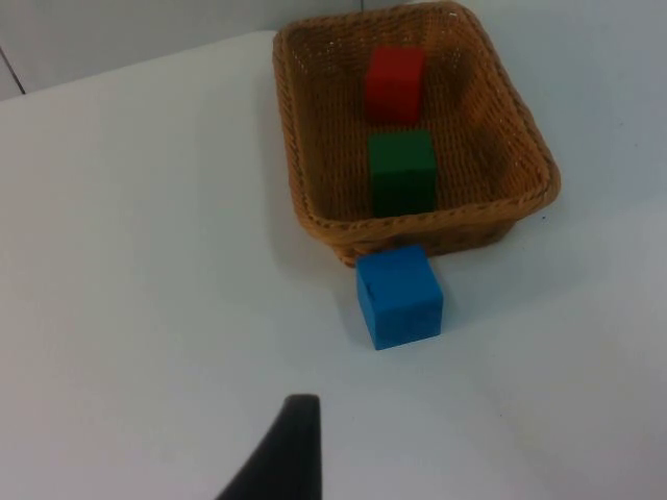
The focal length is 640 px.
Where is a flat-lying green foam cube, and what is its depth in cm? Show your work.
Location: (401, 156)
Endpoints: (371, 175), (435, 170)
Size in the image = sqrt((435 - 371)^2 + (175 - 170)^2) = 64 px
True size ≈ 4.9 cm
Distance = focal length * true size / size in the image = 640 * 4.9 / 64 = 49.0 cm
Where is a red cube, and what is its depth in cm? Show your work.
Location: (394, 77)
Endpoints: (392, 121), (396, 47)
Size in the image = sqrt((396 - 392)^2 + (121 - 47)^2) = 74 px
True size ≈ 6.7 cm
Distance = focal length * true size / size in the image = 640 * 6.7 / 74 = 57.9 cm
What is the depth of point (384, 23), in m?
0.631
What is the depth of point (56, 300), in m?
0.506
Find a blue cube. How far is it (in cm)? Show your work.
Location: (399, 292)
Endpoints: (389, 251), (412, 341)
Size in the image = sqrt((412 - 389)^2 + (341 - 251)^2) = 93 px
True size ≈ 6.6 cm
Distance = focal length * true size / size in the image = 640 * 6.6 / 93 = 45.4 cm
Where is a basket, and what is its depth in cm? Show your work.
Location: (498, 176)
Endpoints: (286, 148), (530, 114)
Size in the image = sqrt((530 - 286)^2 + (148 - 114)^2) = 246 px
True size ≈ 19.8 cm
Distance = focal length * true size / size in the image = 640 * 19.8 / 246 = 51.5 cm
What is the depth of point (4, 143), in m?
0.638
